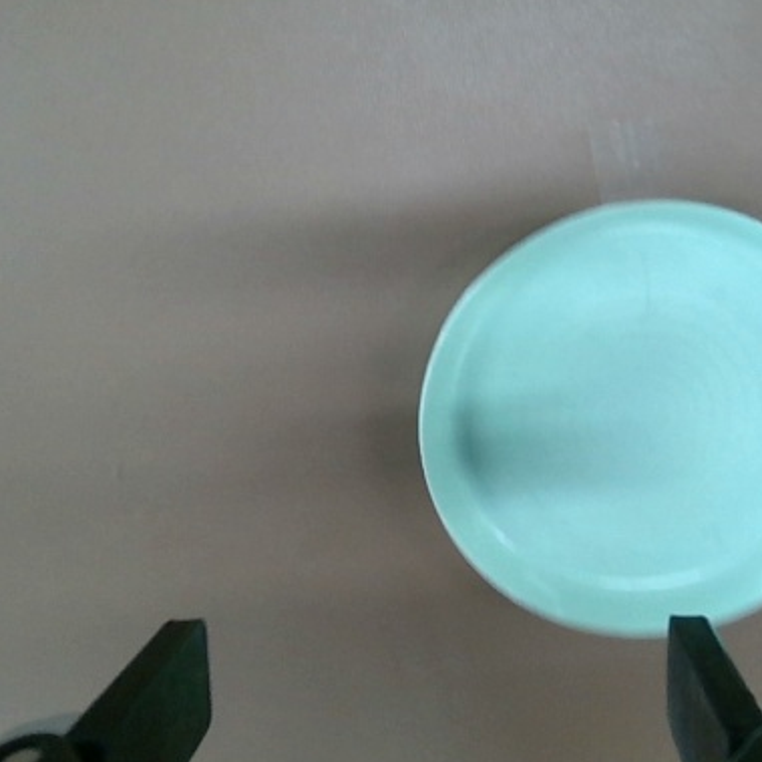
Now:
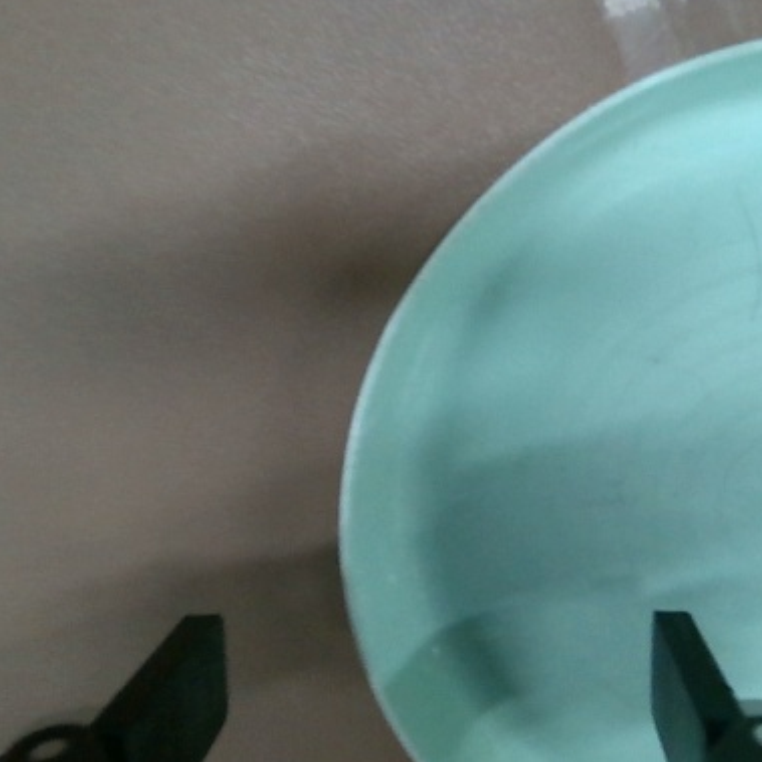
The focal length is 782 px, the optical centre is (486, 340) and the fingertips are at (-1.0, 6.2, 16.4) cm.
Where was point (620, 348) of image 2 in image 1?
[573, 327]
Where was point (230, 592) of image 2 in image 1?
[344, 419]
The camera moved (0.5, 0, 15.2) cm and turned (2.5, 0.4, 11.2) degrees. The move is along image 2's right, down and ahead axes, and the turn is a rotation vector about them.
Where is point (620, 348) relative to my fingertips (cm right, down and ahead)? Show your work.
Same point in image 1: (573, 327)
Lens distortion: small
Corrected for the turn = (573, 327) rotated by (-2.5, -0.4, -11.2) degrees = (567, 345)
Disparity in x = 567 − 620 = -53 px
Pixels from centre = 567 − 486 = 81 px
Depth = (focal length × move right − pixels from centre × move ahead) / disparity = (782 × 0.5 − 81 × 15.2) / (-53) = (391 − 1231.2) / (-53) = -840.2 / (-53) = 15.9 cm
Right of the camera = (x − centre x) × depth / focal length = (620 − 486) × 15.9 / 782 = 2.7 cm
Down from the camera = (y − centre y) × depth / focal length = (348 − 340) × 15.9 / 782 = 0.2 cm
Offset = (right, down, depth) − fingertips = (2.7, 0.2, 15.9) − (-1.0, 6.2, 16.4) = (3.7, -6.0, -0.5) cm
Would closing now pinch that exact spot? no
